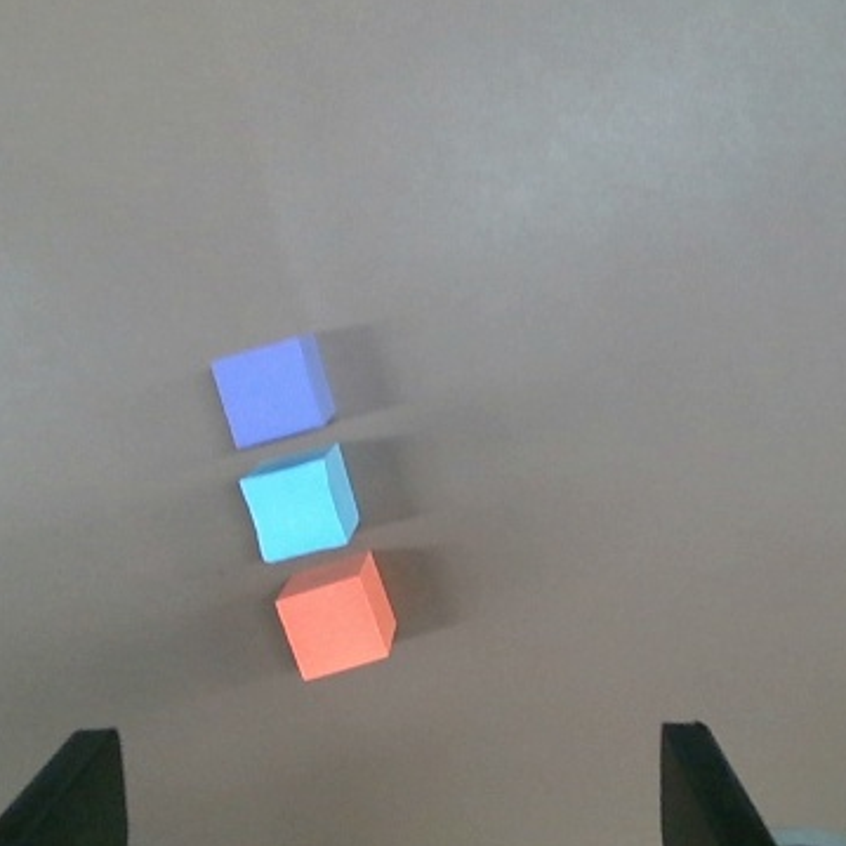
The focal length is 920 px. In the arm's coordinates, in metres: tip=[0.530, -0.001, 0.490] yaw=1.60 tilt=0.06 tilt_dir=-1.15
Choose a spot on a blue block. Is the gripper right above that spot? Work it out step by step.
Blue block: at (298, 498)
Where the gripper would land: (472, 396)
Gap right in the picture ≈ -0.114 m
Gap up in the picture ≈ -0.060 m
Picture right, in the arm's axes = (cos(yaw), sin(yaw)) = (cos(1.60), sin(1.60)) = (-0.029, 1.000)
Picture up, in the arm's axes = (-sin(yaw), cos(yaw)) = (-1.000, -0.029)
Move = gap right * picture right + gap up * picture up = -0.114 * (-0.029, 1.000) + (-0.060) * (-1.000, -0.029) = (0.063, -0.112) m
Goal = tip + move = (0.530, -0.001) + (0.063, -0.112) = (0.593, -0.113) m
Distance to move = sqrt(0.063^2 + (-0.112)^2) = 0.129 m
Lined up (within 0.02 m)? 0.129 >= 0.02, so no
